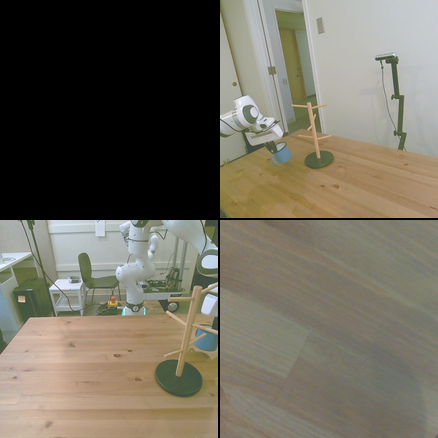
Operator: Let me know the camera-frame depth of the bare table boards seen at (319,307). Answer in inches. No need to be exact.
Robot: Roughly 9 in.
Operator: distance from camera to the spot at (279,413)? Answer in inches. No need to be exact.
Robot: Roughly 8 in.
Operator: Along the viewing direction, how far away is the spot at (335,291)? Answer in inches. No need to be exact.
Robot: Roughly 9 in.
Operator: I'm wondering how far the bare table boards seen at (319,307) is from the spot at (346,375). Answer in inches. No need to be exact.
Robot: Roughly 2 in.
